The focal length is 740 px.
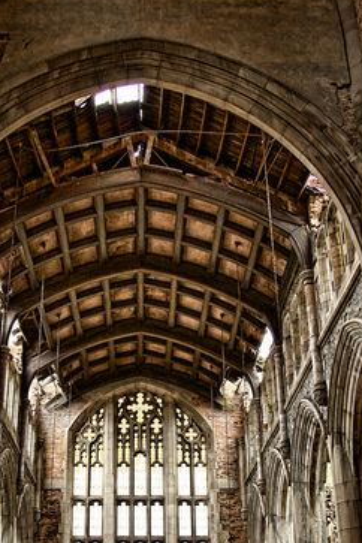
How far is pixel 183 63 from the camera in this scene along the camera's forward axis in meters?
13.0

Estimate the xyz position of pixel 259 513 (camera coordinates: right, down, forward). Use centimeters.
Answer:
(259, 790, 2356)

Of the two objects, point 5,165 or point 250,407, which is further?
point 250,407

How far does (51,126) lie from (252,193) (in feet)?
16.1

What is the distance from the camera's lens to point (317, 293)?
17059mm

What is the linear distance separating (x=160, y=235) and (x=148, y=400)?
8.89 meters

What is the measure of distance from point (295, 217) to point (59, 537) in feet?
47.3

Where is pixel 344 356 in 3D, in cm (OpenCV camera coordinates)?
(327, 172, 1491)

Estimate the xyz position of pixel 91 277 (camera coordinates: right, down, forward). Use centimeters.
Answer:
(-259, 19, 2153)

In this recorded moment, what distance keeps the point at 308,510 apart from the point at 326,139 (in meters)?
9.99

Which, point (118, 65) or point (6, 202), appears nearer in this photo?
point (118, 65)

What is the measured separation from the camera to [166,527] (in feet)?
82.9

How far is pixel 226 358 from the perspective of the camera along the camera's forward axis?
24902 millimetres

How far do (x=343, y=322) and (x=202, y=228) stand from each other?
643 centimetres

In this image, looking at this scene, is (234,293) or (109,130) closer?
(109,130)

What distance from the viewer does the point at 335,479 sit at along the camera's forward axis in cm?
1421

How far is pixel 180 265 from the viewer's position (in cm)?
2194

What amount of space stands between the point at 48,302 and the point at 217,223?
573 cm

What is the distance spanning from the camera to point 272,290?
2111 cm

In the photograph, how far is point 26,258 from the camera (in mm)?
19521

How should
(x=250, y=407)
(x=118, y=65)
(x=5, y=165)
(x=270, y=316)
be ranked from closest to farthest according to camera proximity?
(x=118, y=65) < (x=5, y=165) < (x=270, y=316) < (x=250, y=407)

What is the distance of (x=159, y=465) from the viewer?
2656 centimetres

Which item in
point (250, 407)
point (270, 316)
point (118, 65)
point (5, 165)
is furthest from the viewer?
point (250, 407)
